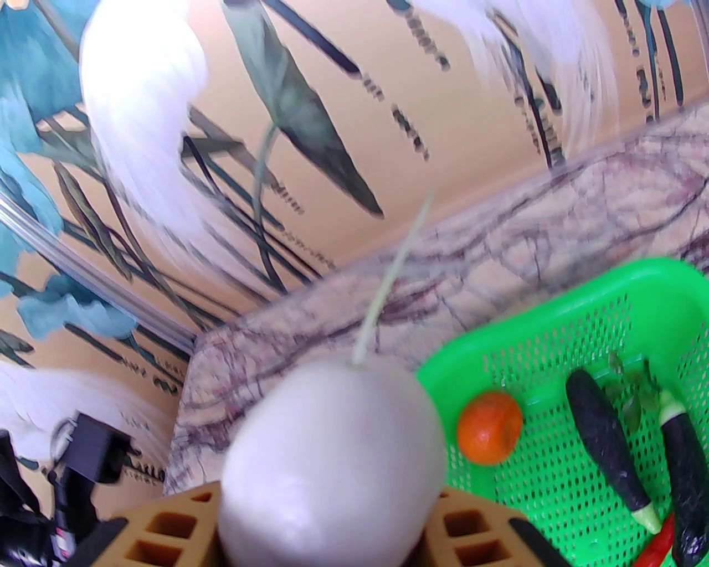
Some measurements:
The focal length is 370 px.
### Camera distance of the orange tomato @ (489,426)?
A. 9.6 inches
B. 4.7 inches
A

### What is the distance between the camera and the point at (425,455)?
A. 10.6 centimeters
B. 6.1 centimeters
B

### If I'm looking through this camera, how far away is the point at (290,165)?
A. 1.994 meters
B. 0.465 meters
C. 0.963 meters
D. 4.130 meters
B

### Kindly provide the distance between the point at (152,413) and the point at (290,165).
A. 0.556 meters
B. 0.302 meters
A

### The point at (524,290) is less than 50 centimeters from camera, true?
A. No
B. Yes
B

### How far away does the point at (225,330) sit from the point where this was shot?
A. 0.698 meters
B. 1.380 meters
A

